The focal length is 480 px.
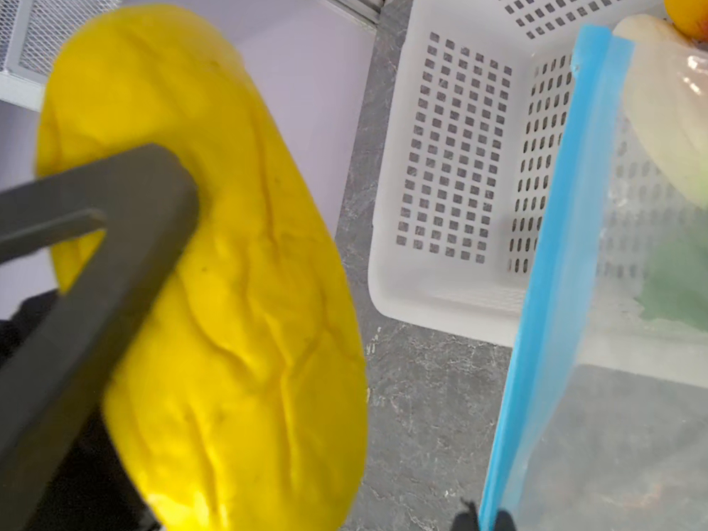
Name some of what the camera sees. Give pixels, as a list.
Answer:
- zipper [558,240]

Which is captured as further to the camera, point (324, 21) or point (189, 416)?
point (324, 21)

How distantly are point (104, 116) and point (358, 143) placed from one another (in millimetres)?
586

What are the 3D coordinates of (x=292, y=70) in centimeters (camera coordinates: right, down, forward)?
(-7.7, -25.8, 71.9)

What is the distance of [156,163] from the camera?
4.08 inches

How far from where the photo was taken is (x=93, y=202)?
0.340ft

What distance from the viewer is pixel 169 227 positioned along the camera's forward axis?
100mm

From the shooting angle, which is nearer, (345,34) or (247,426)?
(247,426)

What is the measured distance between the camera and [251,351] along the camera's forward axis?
3.82 inches

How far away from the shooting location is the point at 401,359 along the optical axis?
49.9 cm

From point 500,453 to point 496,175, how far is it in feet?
1.085

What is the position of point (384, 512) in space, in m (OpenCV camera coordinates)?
(0.034, 0.228, 0.479)

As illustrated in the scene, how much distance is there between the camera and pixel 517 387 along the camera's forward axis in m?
0.091

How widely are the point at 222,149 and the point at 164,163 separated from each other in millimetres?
11

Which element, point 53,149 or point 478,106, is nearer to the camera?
point 53,149

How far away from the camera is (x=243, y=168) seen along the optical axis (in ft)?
0.355

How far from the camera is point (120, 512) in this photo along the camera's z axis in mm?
140

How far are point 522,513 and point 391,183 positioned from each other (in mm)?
234
